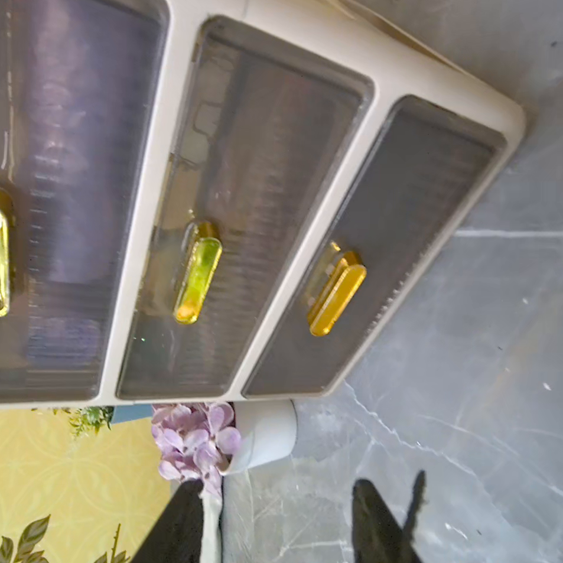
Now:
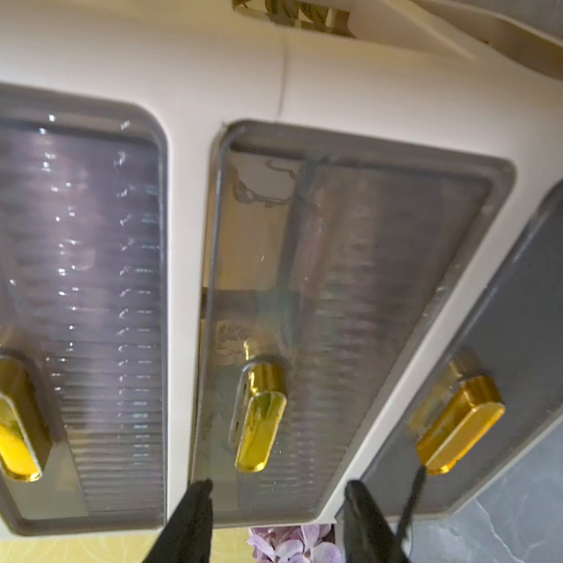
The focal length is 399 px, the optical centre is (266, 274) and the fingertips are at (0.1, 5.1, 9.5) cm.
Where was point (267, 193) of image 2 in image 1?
[226, 77]
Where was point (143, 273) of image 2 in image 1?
[126, 129]
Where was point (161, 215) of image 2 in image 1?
[152, 79]
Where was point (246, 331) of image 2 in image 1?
[191, 202]
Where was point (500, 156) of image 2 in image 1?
[366, 74]
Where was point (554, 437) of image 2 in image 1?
[396, 317]
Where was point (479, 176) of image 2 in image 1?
[355, 89]
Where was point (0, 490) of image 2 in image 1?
out of view
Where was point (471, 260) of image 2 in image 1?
[348, 151]
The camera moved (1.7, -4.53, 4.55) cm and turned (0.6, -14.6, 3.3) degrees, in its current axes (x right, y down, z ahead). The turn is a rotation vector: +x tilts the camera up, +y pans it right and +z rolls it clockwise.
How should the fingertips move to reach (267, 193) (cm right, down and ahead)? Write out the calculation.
In image 1: (226, 77)
Lens distortion: small, but non-square pixels can throw off triangulation
Depth ≈ 8.0 cm
Right of the camera = (x − centre x) × depth ÷ focal length = (267 − 266) × 8.0 ÷ 399 = 0.0 cm
Down from the camera = (y − centre y) × depth ÷ focal length = (193 − 274) × 8.0 ÷ 399 = -1.6 cm
From the fingertips = (right, down, depth) − fingertips = (0.0, -1.6, 8.0) − (0.1, 5.1, 9.5) = (-0.1, -6.7, -1.5) cm
Would closing now pinch that exact spot? no
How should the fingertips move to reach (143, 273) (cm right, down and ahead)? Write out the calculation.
In image 1: (126, 129)
Lens distortion: small, but non-square pixels can throw off triangulation
Depth ≈ 8.8 cm
Right of the camera = (x − centre x) × depth ÷ focal length = (143 − 266) × 8.8 ÷ 399 = -2.7 cm
Down from the camera = (y − centre y) × depth ÷ focal length = (273 − 274) × 8.8 ÷ 399 = 0.0 cm
From the fingertips = (right, down, depth) − fingertips = (-2.7, 0.0, 8.8) − (0.1, 5.1, 9.5) = (-2.8, -5.1, -0.7) cm
Would closing now pinch that exact spot? no
